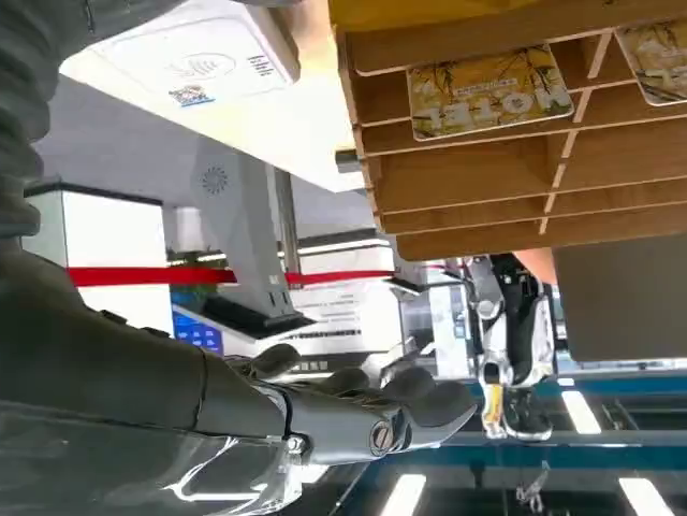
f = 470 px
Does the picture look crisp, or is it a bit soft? A bit soft and grainy
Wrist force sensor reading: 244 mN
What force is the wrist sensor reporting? The wrist sensor is reporting a force of 244 mN.
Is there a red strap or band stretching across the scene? Yes, there is
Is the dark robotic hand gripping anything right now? Nothing that I can see
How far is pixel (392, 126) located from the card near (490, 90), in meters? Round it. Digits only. 0.07
